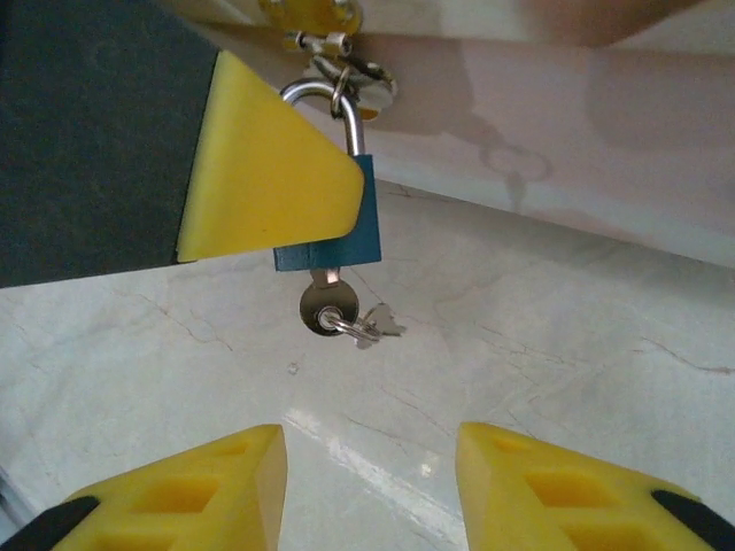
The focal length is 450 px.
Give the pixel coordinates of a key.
(330, 307)

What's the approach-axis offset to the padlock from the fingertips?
That'd be 2.4 centimetres.

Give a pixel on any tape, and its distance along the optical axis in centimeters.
This photo doesn't show any tape.

